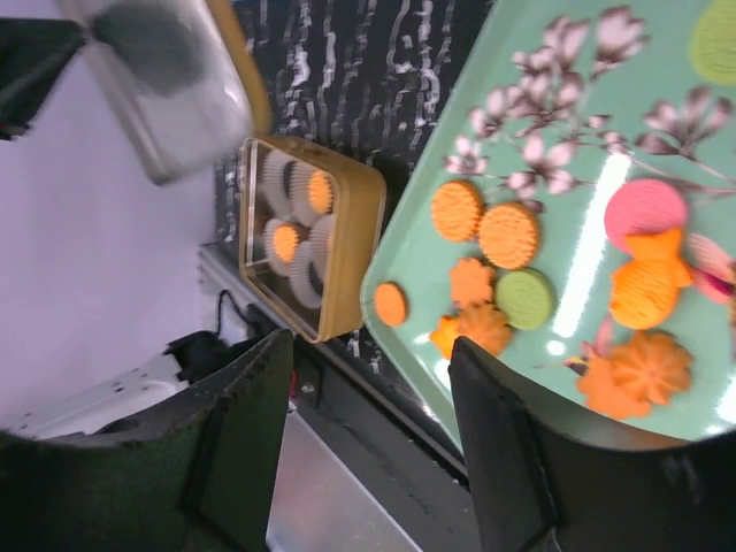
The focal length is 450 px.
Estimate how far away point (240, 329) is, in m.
0.75
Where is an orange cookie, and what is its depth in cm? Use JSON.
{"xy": [510, 235], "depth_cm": 31.8}
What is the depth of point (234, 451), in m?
0.09
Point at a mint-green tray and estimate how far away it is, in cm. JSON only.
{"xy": [633, 74], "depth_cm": 25.3}
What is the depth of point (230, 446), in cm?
8.6
